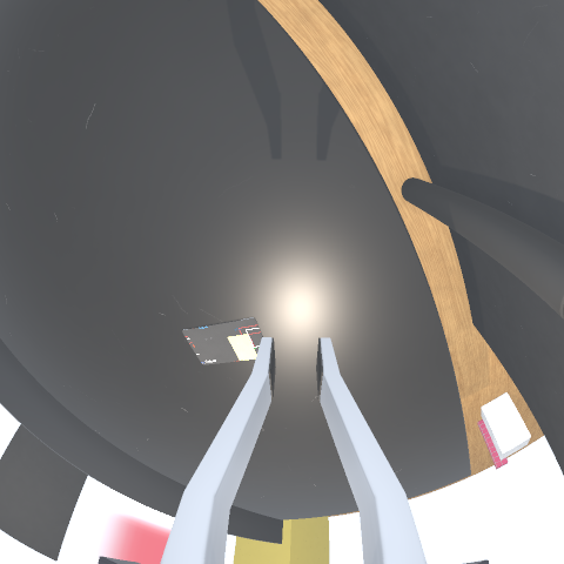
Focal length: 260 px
Estimate the camera's range to the card seen at (226, 341).
Answer:
~10.4 inches
Vertical offset of the point at (295, 178) w.r.t. gripper axis, tool frame.
Answer:
up: 2.7 inches
What distance along the pointing axis separates the jaws from the point at (287, 156)?
Answer:
~4.3 inches
What's the distance from my viewpoint to the point at (228, 34)?
Answer:
~5.0 inches
